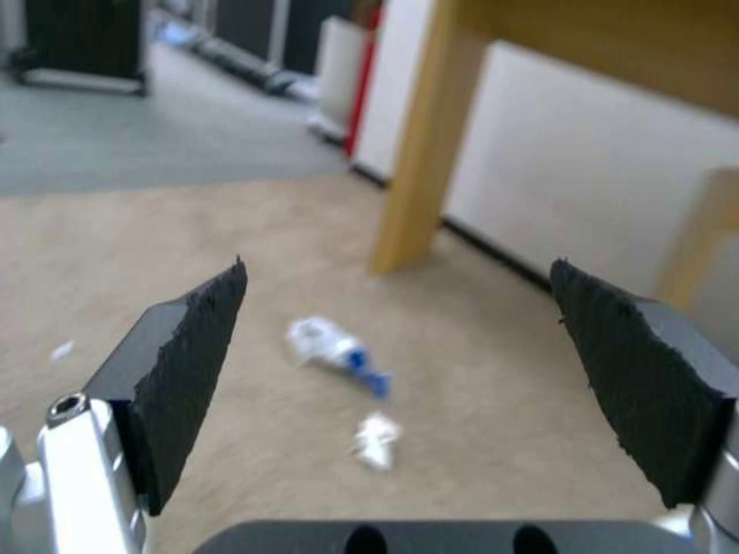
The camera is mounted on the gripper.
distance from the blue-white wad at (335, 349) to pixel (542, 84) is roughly 113 centimetres
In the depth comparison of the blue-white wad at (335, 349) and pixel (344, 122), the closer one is the blue-white wad at (335, 349).
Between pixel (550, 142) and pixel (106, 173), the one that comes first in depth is pixel (106, 173).
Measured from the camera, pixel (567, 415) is 86 centimetres away.
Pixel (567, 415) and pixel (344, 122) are 163 centimetres apart.
